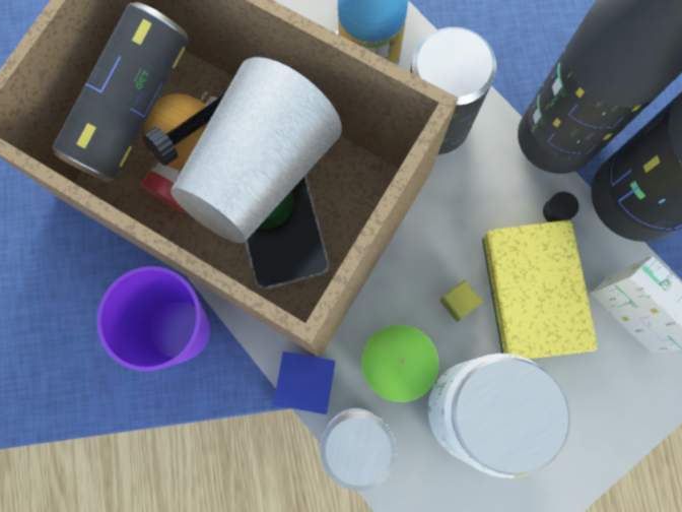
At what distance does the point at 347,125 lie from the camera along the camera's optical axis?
0.617m

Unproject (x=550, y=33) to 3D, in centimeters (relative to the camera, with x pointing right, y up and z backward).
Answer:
(20.5, 21.8, -67.6)

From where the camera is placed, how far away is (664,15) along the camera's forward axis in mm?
422

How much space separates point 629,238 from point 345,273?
312 mm

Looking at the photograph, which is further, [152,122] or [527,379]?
[152,122]

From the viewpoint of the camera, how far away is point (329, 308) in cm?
45.2

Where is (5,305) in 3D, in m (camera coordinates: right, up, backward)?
(-0.316, -0.046, -0.626)

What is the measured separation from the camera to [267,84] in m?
0.468

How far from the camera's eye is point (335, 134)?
1.644ft

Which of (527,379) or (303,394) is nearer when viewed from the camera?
(527,379)

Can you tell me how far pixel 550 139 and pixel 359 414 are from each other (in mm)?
290

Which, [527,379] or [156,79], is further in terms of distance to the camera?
[156,79]

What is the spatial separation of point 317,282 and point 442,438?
0.583 ft

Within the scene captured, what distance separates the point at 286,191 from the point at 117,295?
16.8 cm

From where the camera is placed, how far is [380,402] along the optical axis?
60.5 cm

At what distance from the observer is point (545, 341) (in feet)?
1.925

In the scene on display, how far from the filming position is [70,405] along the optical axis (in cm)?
60.7
